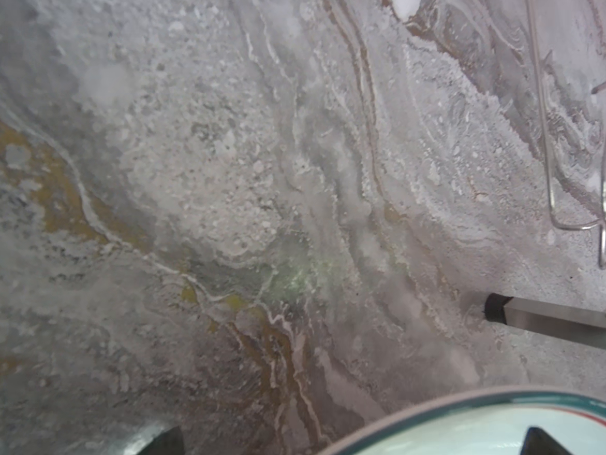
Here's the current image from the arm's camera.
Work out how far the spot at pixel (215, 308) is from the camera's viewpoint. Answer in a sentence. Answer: Its depth is about 12.3 cm.
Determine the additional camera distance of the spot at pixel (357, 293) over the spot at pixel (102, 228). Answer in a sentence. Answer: It's 4.0 cm deeper.
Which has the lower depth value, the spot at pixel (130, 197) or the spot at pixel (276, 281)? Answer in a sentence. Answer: The nearer one is the spot at pixel (130, 197).
